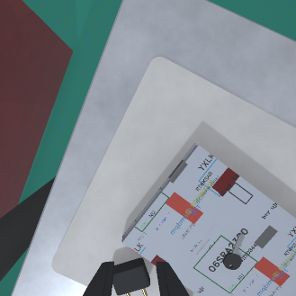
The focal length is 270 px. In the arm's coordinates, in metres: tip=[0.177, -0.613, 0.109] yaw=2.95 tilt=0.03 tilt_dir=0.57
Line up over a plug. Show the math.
Plug: pixel (130, 277)
Where the gripper would land: (136, 174)
Error right in the image ≈ -0.007 m
Error up in the image ≈ -0.112 m
Image right, in the arm's axes = (cos(yaw), sin(yaw)) = (cos(2.95), sin(2.95)) = (-0.982, 0.190)
Image up, in the arm's axes = (-sin(yaw), cos(yaw)) = (-0.190, -0.982)
Move = error right * image right + error up * image up = -0.007 * (-0.982, 0.190) + (-0.112) * (-0.190, -0.982) = (0.028, 0.109) m
New position = tip + move = (0.177, -0.613) + (0.028, 0.109) = (0.205, -0.504) m
Distance to move = sqrt(0.028^2 + 0.109^2) = 0.113 m
Lined up already (within 0.02 m)? 0.113 >= 0.02, so no
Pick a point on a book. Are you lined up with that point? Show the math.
Book: pixel (211, 231)
Where the gripper would land: (136, 174)
Error right in the image ≈ 0.081 m
Error up in the image ≈ -0.059 m
Image right, in the arm's axes = (cos(yaw), sin(yaw)) = (cos(2.95), sin(2.95)) = (-0.982, 0.190)
Image up, in the arm's axes = (-sin(yaw), cos(yaw)) = (-0.190, -0.982)
Move = error right * image right + error up * image up = 0.081 * (-0.982, 0.190) + (-0.059) * (-0.190, -0.982) = (-0.068, 0.073) m
New position = tip + move = (0.177, -0.613) + (-0.068, 0.073) = (0.109, -0.540) m
Distance to move = sqrt((-0.068)^2 + 0.073^2) = 0.100 m
Lined up (within 0.02 m)? 0.100 >= 0.02, so no
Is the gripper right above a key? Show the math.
Key: pixel (234, 255)
Where the gripper would land: (136, 174)
Error right in the image ≈ 0.106 m
Error up in the image ≈ -0.083 m
Image right, in the arm's axes = (cos(yaw), sin(yaw)) = (cos(2.95), sin(2.95)) = (-0.982, 0.190)
Image up, in the arm's axes = (-sin(yaw), cos(yaw)) = (-0.190, -0.982)
Move = error right * image right + error up * image up = 0.106 * (-0.982, 0.190) + (-0.083) * (-0.190, -0.982) = (-0.088, 0.102) m
New position = tip + move = (0.177, -0.613) + (-0.088, 0.102) = (0.089, -0.511) m
Distance to move = sqrt((-0.088)^2 + 0.102^2) = 0.135 m
Lined up (within 0.02 m)? 0.135 >= 0.02, so no
